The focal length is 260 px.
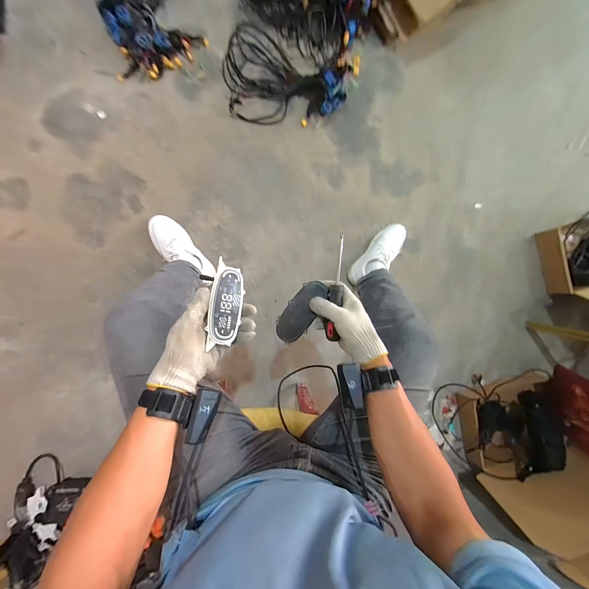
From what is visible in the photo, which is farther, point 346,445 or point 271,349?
point 271,349

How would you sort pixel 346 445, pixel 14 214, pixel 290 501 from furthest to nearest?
pixel 14 214, pixel 346 445, pixel 290 501

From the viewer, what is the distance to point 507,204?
972mm

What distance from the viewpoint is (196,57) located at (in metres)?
0.834

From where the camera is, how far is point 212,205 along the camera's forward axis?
0.856m

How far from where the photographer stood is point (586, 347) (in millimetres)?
893

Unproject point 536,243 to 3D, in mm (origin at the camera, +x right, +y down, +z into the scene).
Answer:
(876, -183, 934)

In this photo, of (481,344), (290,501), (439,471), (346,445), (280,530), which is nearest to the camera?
(280,530)

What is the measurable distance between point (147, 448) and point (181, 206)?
73.7cm

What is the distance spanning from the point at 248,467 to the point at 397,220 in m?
0.854

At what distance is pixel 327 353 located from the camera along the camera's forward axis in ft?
2.868

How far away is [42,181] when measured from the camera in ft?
2.591

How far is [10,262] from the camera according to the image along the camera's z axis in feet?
2.540

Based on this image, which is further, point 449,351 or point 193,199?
point 449,351

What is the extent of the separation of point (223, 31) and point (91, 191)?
2.196 ft

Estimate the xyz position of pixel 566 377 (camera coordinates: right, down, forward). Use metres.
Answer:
(0.932, 0.284, 0.884)

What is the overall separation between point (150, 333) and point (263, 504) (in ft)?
0.915

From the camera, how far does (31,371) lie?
79.2cm

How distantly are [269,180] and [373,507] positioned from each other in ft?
2.870

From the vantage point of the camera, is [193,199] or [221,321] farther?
[193,199]

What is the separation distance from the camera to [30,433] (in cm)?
79.0

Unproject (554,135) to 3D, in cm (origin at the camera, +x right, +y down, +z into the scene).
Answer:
(90.8, -55.4, 90.1)

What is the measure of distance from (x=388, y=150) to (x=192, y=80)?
2.317 ft
